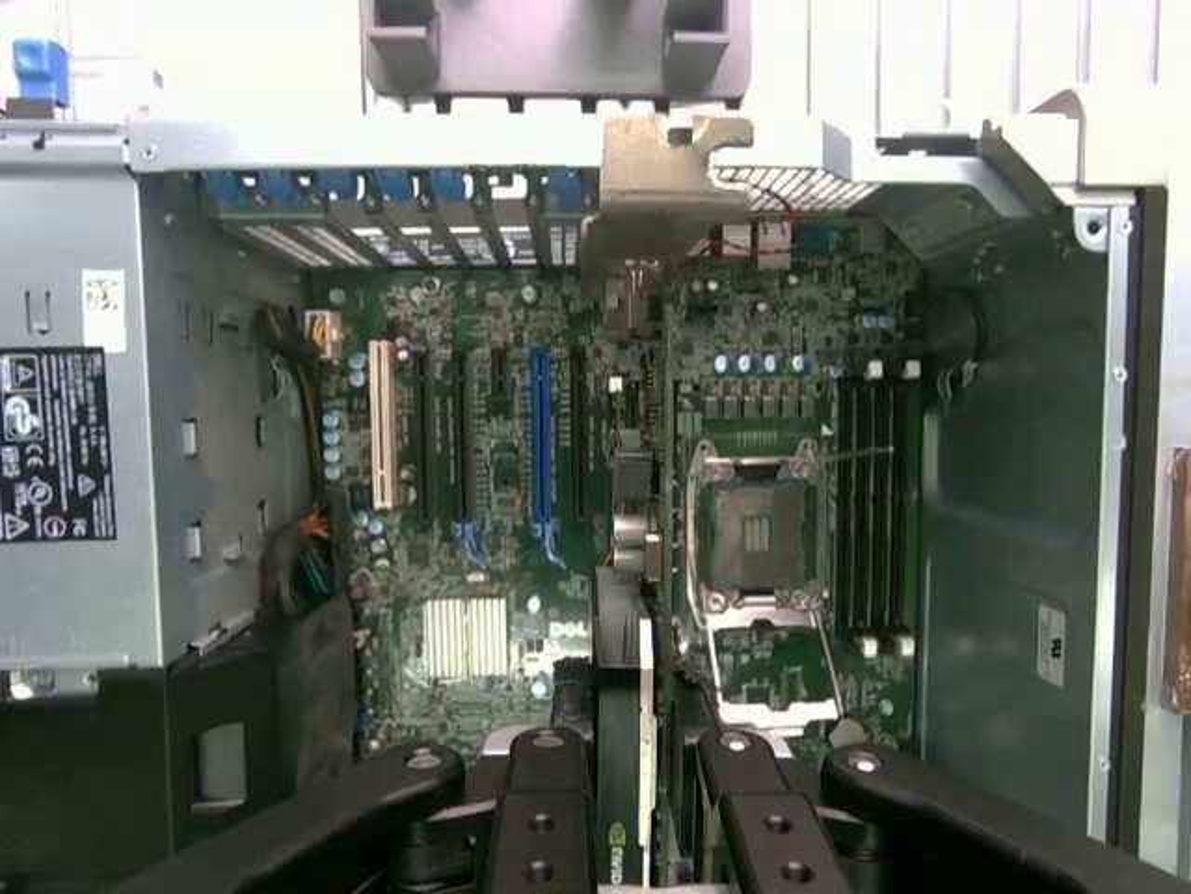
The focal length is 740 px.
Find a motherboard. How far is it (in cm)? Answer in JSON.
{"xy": [696, 427], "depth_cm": 39.3}
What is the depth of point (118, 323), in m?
0.24
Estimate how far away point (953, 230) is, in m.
0.30
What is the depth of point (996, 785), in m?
0.33
